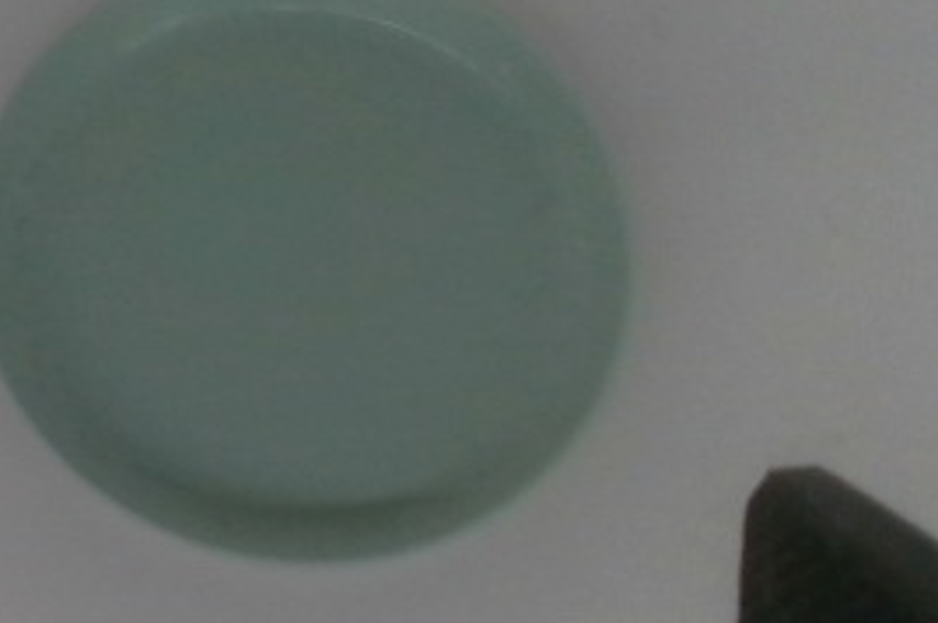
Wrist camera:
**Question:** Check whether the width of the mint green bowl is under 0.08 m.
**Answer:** Nope.

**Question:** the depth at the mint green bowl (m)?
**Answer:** About 0.457 m.

